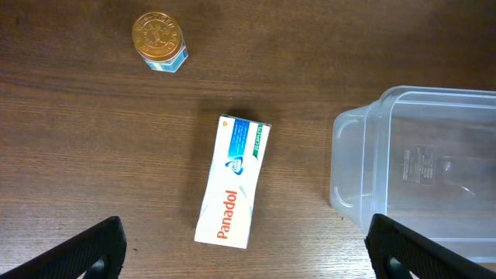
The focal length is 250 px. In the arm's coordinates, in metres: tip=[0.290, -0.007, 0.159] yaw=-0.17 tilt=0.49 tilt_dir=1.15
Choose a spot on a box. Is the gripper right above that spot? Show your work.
Box: pixel (235, 180)
Spot straight below the gripper: (228, 179)
Error right in the image ~ 0.006 m
Error up in the image ~ -0.001 m
Image right, in the arm's axes = (cos(yaw), sin(yaw)) = (cos(-0.17), sin(-0.17)) = (0.986, -0.169)
Image up, in the arm's axes = (-sin(yaw), cos(yaw)) = (0.169, 0.986)
Move = error right * image right + error up * image up = 0.006 * (0.986, -0.169) + (-0.001) * (0.169, 0.986) = (0.006, -0.002) m
New position = tip + move = (0.290, -0.007) + (0.006, -0.002) = (0.296, -0.009) m
Length of the move = sqrt(0.006**2 + (-0.002)**2) = 0.006 m
Lined up (within 0.02 m)? 0.006 < 0.02, so yes
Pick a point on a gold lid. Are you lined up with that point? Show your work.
Gold lid: pixel (159, 40)
Spot straight below the gripper: (228, 179)
Error right in the image ~ -0.059 m
Error up in the image ~ 0.118 m
Image right, in the arm's axes = (cos(yaw), sin(yaw)) = (cos(-0.17), sin(-0.17)) = (0.986, -0.169)
Image up, in the arm's axes = (-sin(yaw), cos(yaw)) = (0.169, 0.986)
Move = error right * image right + error up * image up = -0.059 * (0.986, -0.169) + 0.118 * (0.169, 0.986) = (-0.038, 0.126) m
New position = tip + move = (0.290, -0.007) + (-0.038, 0.126) = (0.252, 0.119) m
Length of the move = sqrt((-0.038)**2 + 0.126**2) = 0.132 m
Lined up (within 0.02 m)? 0.132 >= 0.02, so no
